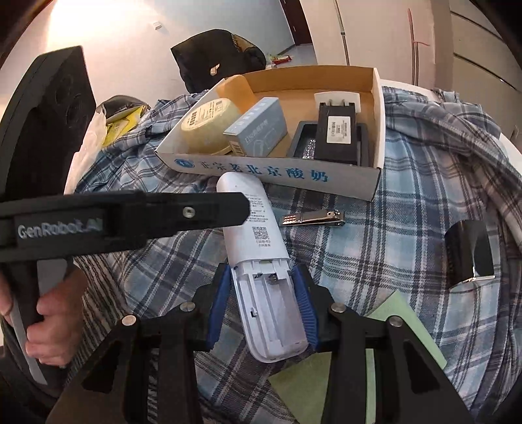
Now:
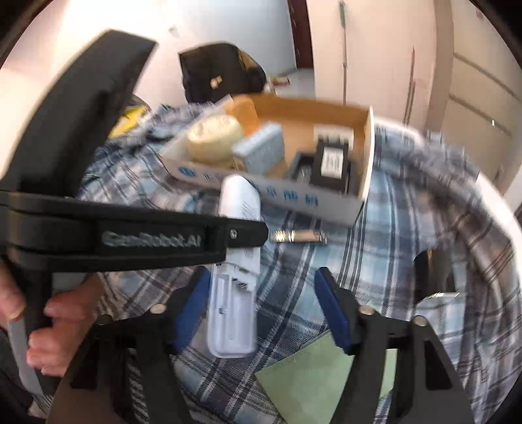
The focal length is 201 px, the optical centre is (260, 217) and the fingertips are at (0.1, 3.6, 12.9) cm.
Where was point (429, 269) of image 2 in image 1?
[461, 246]
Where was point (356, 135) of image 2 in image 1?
[363, 98]
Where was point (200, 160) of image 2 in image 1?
[196, 149]
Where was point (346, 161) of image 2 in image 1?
[354, 127]
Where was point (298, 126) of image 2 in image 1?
[298, 98]
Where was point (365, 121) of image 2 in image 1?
[371, 81]
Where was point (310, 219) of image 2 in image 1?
[322, 196]
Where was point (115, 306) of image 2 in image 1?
[127, 311]
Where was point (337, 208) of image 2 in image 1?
[350, 181]
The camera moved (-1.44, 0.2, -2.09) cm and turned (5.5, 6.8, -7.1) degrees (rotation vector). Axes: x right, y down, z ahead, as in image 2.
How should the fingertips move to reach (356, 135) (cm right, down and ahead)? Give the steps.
Same point in image 1: (363, 98)
Lens distortion: too large to triangulate
Estimated depth ≈ 24.9 cm
Right of the camera ≈ 14.0 cm
Down from the camera ≈ -12.0 cm
Offset = (right, down, depth) - fingertips = (14.0, -12.0, 24.9) - (0.1, 3.6, 12.9) = (13.9, -15.6, 12.0) cm
Between the fingers? no
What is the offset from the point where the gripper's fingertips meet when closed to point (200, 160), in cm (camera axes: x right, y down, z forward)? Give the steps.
Same point in image 1: (196, 149)
Lens distortion: small
Without the rotation = (196, 149) rotated by (-5.5, -6.8, 7.1) degrees = (179, 159)
Disparity in x = 179 - 200 = -21 px
Pixels from centre = 179 - 260 = -81 px
Depth = (focal length * move right - pixels from centre * move ahead) / disparity = (201 * (-1.44) - (-81) * (-2.09)) / (-21) = (-289.44 - 169.29) / (-21) = -458.73 / (-21) = 21.8 cm
Right of the camera ≈ -6.9 cm
Down from the camera ≈ -6.6 cm
Offset = (right, down, depth) - fingertips = (-6.9, -6.6, 21.8) - (0.1, 3.6, 12.9) = (-7.0, -10.2, 8.9) cm
Between the fingers? no
